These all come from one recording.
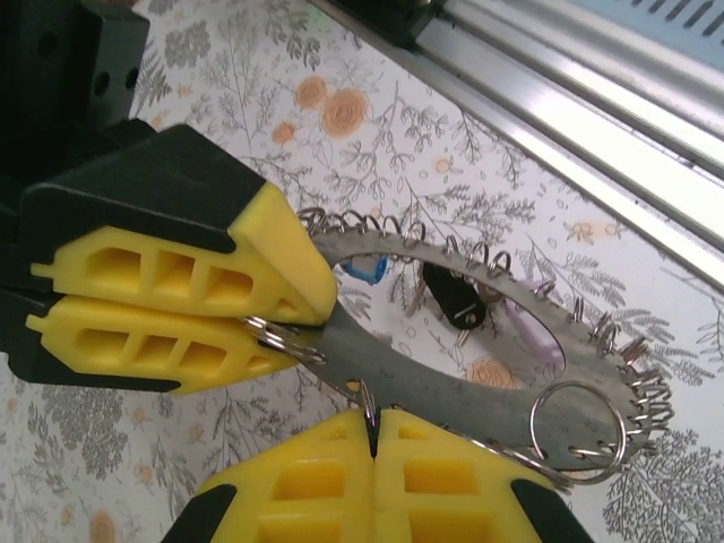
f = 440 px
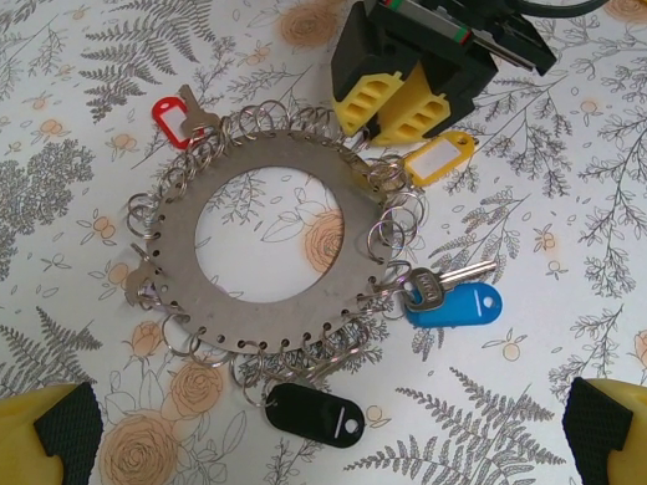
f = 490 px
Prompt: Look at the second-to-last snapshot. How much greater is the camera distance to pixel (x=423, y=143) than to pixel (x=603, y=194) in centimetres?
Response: From the camera, pixel (x=423, y=143) is more distant than pixel (x=603, y=194) by 5.6 cm.

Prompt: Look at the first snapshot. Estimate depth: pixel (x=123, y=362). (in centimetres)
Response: The camera is separated from pixel (x=123, y=362) by 10.8 cm.

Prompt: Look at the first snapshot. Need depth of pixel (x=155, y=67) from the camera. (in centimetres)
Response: The picture puts pixel (x=155, y=67) at a depth of 45.8 cm.

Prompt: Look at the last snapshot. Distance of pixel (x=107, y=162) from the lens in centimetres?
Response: Measured from the camera, pixel (x=107, y=162) is 31.3 cm away.

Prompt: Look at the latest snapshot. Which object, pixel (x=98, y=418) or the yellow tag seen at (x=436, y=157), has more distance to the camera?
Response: From the camera's viewpoint, the farther of pixel (x=98, y=418) and the yellow tag seen at (x=436, y=157) is the yellow tag seen at (x=436, y=157).

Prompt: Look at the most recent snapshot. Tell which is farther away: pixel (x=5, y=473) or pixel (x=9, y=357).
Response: Ranking pixel (x=5, y=473) and pixel (x=9, y=357) by depth, the farther comes out as pixel (x=9, y=357).

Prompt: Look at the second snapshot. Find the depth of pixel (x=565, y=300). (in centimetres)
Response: The depth at pixel (x=565, y=300) is 24.5 cm.

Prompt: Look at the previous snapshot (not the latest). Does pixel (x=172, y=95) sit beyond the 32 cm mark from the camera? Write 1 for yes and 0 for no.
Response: 1

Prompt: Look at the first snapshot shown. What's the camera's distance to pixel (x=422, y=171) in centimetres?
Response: In camera coordinates, pixel (x=422, y=171) has a depth of 29.7 cm.

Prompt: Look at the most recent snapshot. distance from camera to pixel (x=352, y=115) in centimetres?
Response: Pixel (x=352, y=115) sits 26.6 cm from the camera.

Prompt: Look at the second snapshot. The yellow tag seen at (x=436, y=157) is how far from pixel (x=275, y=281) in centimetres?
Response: The 3D distance between pixel (x=275, y=281) and the yellow tag seen at (x=436, y=157) comes to 11.8 cm.

